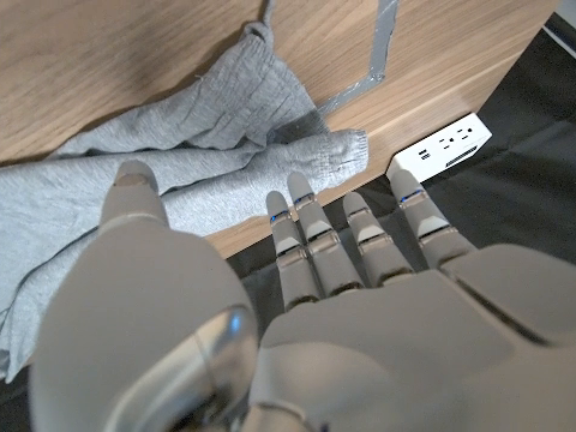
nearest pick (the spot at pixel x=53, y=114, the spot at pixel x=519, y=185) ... spot at pixel x=53, y=114
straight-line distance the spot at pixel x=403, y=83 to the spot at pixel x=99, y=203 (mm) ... 318
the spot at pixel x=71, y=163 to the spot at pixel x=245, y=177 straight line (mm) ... 125
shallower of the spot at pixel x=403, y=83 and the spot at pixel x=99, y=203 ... spot at pixel x=99, y=203
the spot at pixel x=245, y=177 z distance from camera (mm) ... 231
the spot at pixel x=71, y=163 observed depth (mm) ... 177
